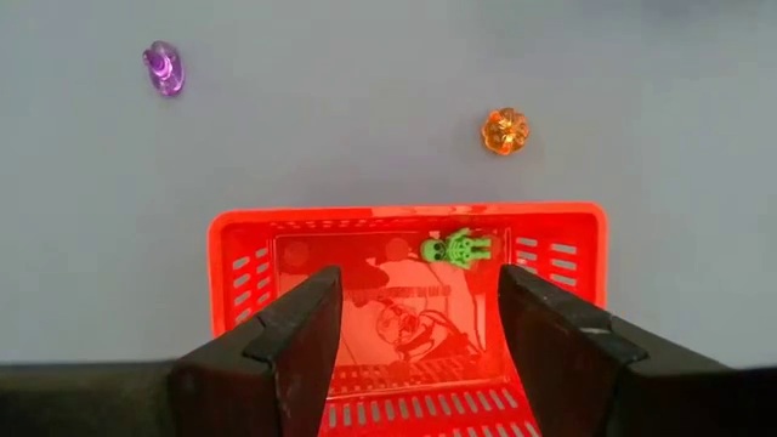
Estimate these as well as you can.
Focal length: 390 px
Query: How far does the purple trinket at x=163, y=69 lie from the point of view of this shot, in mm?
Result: Approx. 178 millimeters
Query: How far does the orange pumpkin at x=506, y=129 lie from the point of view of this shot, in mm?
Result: Approx. 202 millimeters
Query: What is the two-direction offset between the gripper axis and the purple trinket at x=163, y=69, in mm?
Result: 113 millimeters left, 56 millimeters up
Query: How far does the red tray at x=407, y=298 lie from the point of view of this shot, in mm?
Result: Approx. 204 millimeters
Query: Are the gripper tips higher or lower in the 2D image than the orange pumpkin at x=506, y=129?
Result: Lower
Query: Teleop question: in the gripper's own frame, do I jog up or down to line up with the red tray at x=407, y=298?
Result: Down
